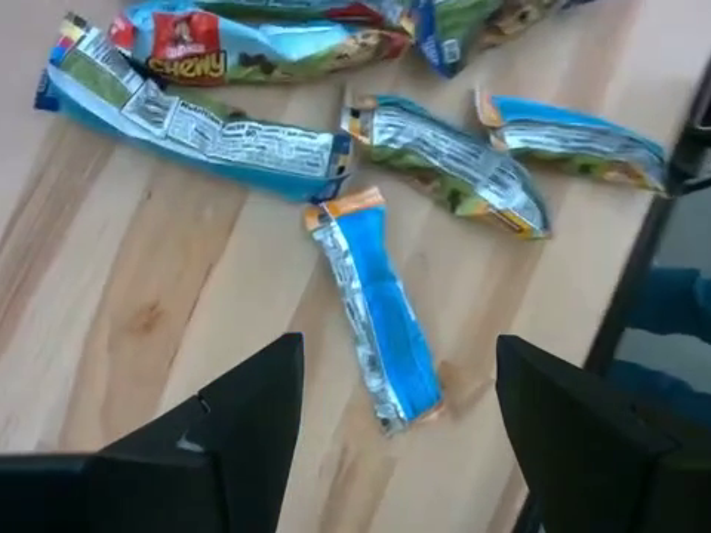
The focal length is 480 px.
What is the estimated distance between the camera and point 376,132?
220 millimetres

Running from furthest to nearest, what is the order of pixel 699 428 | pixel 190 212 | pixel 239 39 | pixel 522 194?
pixel 522 194 > pixel 190 212 > pixel 239 39 > pixel 699 428

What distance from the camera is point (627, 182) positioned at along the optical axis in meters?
0.288

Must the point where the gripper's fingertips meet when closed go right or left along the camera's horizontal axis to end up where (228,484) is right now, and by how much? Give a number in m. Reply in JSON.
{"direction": "left", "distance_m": 0.027}

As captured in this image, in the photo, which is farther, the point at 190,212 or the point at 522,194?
the point at 522,194

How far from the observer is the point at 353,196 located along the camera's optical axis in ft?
0.759

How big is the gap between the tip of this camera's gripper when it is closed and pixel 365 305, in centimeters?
12.4

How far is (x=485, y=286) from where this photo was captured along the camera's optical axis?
0.275 m

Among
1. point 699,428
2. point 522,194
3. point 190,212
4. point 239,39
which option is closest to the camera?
point 699,428

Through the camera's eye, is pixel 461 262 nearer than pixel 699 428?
No

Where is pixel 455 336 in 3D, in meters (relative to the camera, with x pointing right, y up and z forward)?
(0.057, -0.040, 0.272)

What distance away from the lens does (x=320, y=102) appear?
23.5 cm

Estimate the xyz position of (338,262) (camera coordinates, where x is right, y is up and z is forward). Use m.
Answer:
(-0.008, 0.002, 0.228)

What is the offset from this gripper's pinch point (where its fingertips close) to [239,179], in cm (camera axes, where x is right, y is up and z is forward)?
(-6.1, 5.8, 10.0)

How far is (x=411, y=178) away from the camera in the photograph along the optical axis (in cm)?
24.8

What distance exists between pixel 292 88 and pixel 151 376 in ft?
0.499

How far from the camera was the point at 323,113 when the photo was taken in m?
0.236

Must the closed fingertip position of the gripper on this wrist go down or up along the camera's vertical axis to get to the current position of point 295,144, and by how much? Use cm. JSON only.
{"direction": "up", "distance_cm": 7.3}

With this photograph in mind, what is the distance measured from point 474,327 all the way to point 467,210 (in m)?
0.068

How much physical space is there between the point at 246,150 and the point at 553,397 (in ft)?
0.534

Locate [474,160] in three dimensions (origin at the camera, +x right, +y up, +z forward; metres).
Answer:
(0.059, 0.053, 0.239)

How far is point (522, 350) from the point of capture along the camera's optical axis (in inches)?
3.72

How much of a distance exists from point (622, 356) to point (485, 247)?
125 millimetres

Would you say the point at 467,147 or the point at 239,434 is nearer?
the point at 239,434

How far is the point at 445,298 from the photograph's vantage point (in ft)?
0.880

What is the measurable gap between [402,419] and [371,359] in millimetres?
39

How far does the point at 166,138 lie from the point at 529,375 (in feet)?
0.541
